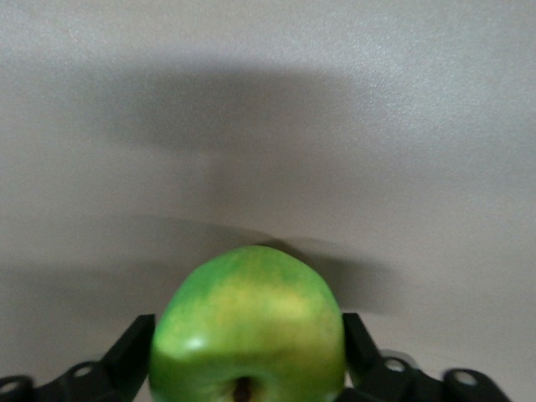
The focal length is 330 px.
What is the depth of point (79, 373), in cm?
10.2
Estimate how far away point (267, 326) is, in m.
0.109
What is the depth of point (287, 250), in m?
0.164
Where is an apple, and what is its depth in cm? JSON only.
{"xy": [249, 331], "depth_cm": 10.8}
